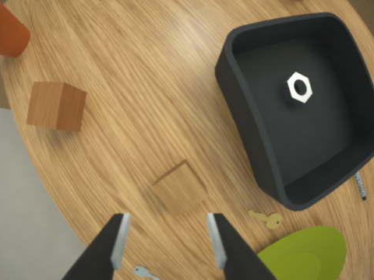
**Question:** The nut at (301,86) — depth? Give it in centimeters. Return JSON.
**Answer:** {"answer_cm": 19.4}

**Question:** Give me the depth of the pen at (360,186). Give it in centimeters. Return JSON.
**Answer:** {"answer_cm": 19.9}

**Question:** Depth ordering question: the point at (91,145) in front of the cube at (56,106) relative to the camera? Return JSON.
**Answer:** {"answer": false}

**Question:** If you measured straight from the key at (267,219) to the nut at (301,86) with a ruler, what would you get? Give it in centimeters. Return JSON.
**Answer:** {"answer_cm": 16.8}

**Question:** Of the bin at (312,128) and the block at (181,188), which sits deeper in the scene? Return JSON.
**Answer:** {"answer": "bin"}

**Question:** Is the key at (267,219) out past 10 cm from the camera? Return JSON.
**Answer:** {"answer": true}

